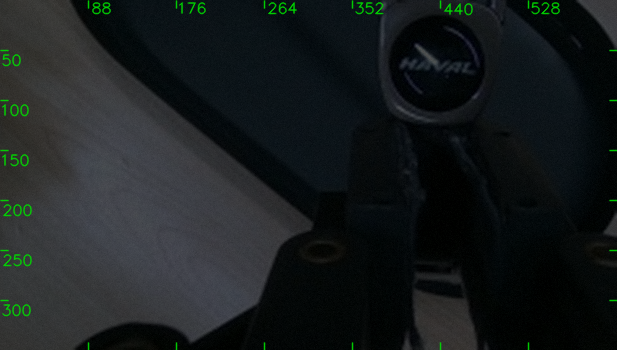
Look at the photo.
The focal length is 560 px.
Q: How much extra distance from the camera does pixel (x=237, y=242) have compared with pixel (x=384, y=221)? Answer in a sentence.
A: The distance from the camera to pixel (x=237, y=242) exceeds that to pixel (x=384, y=221) by 0.207 m.
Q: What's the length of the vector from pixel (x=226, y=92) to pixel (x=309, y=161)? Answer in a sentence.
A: The 3D distance between pixel (x=226, y=92) and pixel (x=309, y=161) comes to 0.054 m.
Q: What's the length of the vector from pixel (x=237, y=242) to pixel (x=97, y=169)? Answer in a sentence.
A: The direct distance between pixel (x=237, y=242) and pixel (x=97, y=169) works out to 0.078 m.
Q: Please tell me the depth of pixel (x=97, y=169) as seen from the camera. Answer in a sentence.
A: Measured from the camera, pixel (x=97, y=169) is 0.295 m away.
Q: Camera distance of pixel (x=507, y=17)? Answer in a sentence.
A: Pixel (x=507, y=17) sits 0.269 m from the camera.
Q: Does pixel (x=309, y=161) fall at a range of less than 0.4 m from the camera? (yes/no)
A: Yes.
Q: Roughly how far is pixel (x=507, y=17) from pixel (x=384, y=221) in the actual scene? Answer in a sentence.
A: From pixel (x=507, y=17) to pixel (x=384, y=221) it is 0.227 m.
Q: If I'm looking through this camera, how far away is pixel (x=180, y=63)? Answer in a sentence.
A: Pixel (x=180, y=63) is at a depth of 0.289 m.
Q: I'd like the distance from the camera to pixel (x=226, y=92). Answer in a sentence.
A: The depth of pixel (x=226, y=92) is 0.286 m.
